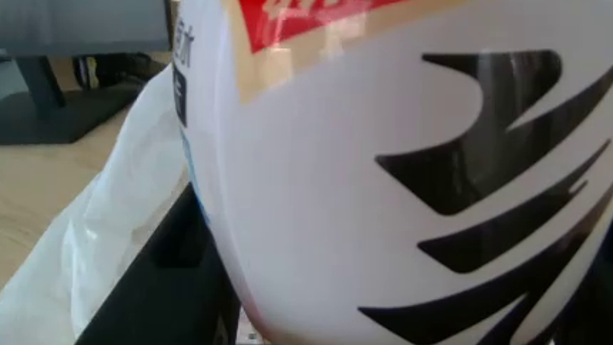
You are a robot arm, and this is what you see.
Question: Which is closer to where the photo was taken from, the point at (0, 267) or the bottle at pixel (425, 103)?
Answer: The bottle at pixel (425, 103)

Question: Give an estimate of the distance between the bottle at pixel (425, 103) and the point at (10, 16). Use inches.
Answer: 30.8in

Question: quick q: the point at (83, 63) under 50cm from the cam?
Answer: No

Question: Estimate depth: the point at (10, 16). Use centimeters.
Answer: 67.7cm

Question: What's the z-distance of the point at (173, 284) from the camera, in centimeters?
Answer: 8.0cm

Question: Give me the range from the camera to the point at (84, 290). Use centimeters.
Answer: 32.6cm

